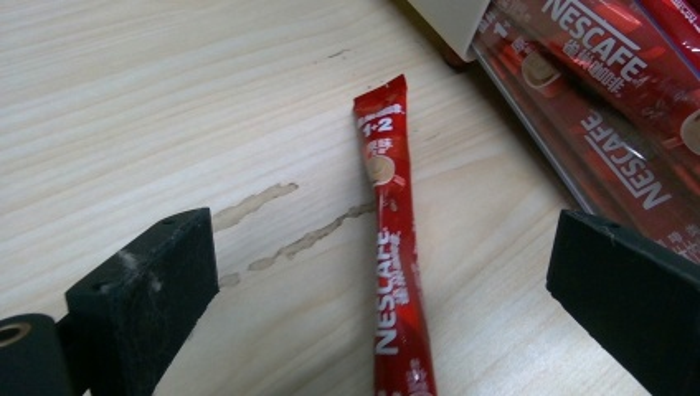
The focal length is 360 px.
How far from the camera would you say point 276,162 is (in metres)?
0.15

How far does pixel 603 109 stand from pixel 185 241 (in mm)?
138

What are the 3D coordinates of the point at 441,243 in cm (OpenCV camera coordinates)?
(3.7, 1.8, 14.4)

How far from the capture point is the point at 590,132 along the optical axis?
12.9 cm

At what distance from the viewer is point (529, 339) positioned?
0.430 ft

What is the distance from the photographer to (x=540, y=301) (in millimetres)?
138

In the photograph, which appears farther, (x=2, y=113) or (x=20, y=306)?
(x=2, y=113)

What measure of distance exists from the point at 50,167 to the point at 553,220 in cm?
20.9

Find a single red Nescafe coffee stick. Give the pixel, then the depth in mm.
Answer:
[395, 248], 121 mm

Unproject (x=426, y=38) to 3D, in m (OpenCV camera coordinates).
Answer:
(0.041, -0.086, 0.193)

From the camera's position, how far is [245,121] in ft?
0.53

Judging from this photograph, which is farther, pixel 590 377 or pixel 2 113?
pixel 2 113

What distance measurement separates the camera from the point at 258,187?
147 mm

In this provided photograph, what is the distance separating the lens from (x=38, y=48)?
0.549 ft

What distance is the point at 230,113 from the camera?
0.529ft

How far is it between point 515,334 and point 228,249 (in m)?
0.11

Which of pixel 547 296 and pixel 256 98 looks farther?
pixel 256 98

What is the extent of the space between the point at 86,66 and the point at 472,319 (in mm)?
201
